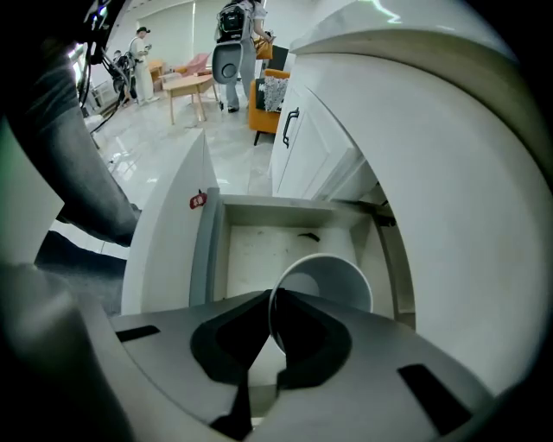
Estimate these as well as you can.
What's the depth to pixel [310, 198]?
0.216 m.
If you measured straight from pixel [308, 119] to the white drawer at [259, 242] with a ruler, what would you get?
0.268 m.
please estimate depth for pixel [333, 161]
0.146 m.
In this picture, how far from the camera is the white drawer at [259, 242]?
0.185 m.
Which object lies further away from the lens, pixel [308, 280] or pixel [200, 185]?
Pixel [308, 280].
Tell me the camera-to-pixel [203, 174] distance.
0.106 m.
